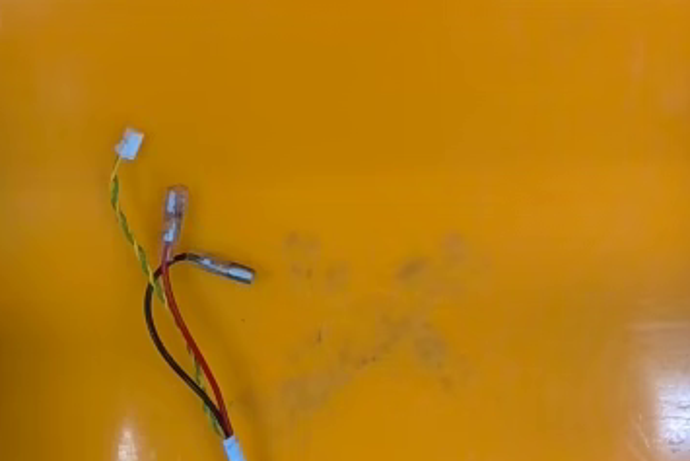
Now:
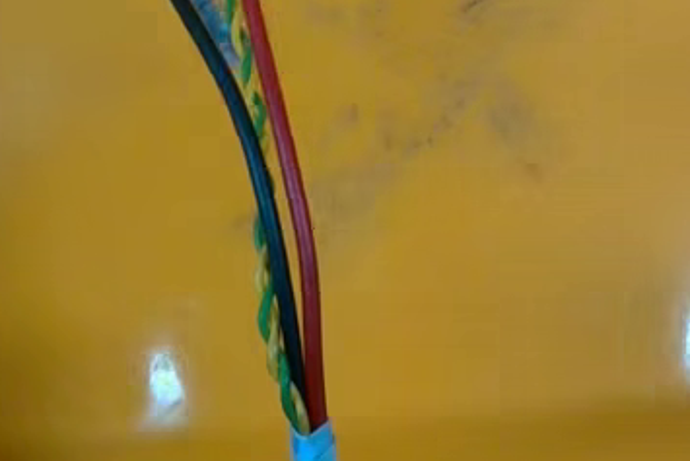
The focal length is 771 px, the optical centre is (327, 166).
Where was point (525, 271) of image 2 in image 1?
[440, 453]
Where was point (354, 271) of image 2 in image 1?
[313, 447]
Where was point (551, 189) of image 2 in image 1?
[459, 397]
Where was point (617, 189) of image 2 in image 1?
[507, 399]
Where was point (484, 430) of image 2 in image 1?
out of view
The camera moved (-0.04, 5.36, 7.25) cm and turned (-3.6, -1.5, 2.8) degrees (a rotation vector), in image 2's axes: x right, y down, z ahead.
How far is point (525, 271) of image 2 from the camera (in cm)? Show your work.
Same point in image 1: (440, 453)
Lens distortion: small
Without the rotation = (440, 453) rotated by (3.6, 1.5, -2.8) degrees = (471, 394)
Disparity in y = 394 - 271 = 123 px
Pixels from centre = 394 - 166 = 228 px
Depth = (focal length * move down - pixels from centre * move ahead) / disparity = (771 * 5.36 - 228 * 7.25) / 123 = (4132.56 - 1653) / 123 = 2479.56 / 123 = 20.2 cm
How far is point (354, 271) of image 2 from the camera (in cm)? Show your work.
Same point in image 1: (313, 447)
Lens distortion: small
Without the rotation = (313, 447) rotated by (3.6, 1.5, -2.8) degrees = (346, 393)
Disparity in y = 393 - 271 = 122 px
Pixels from centre = 393 - 166 = 227 px
Depth = (focal length * move down - pixels from centre * move ahead) / disparity = (771 * 5.36 - 227 * 7.25) / 122 = (4132.56 - 1645.75) / 122 = 2486.81 / 122 = 20.4 cm
